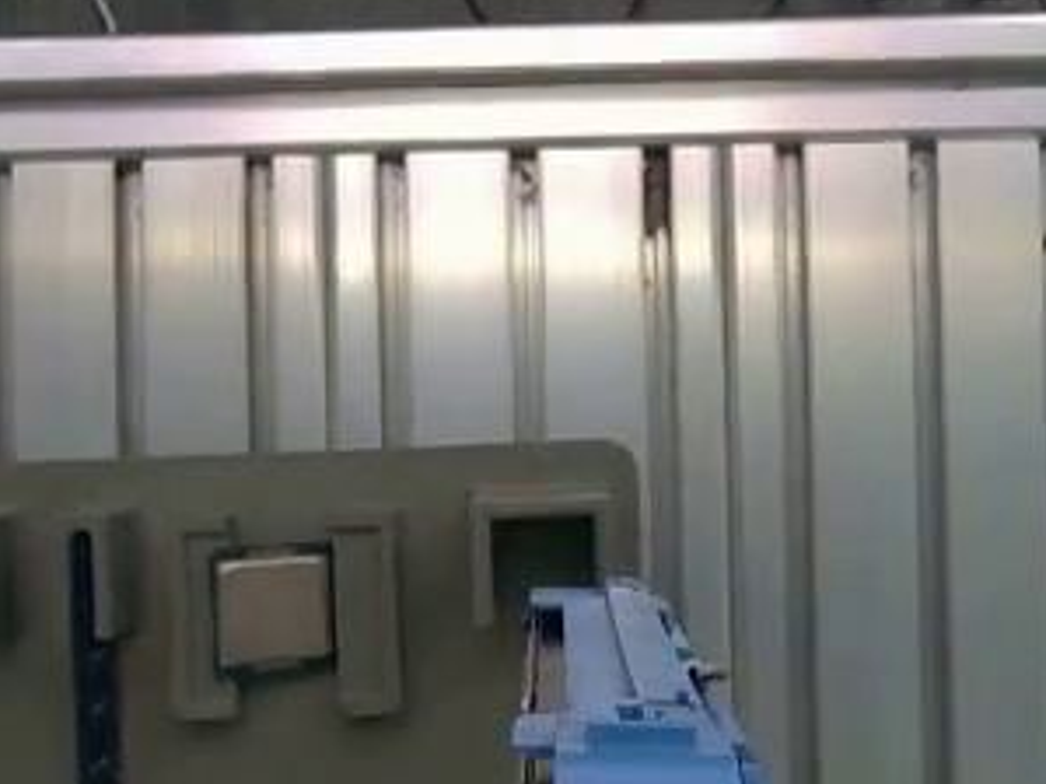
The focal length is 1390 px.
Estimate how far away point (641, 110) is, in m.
0.420
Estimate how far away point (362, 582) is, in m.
0.401
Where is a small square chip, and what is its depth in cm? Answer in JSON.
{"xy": [271, 617], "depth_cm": 39.9}
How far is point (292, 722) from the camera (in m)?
0.407
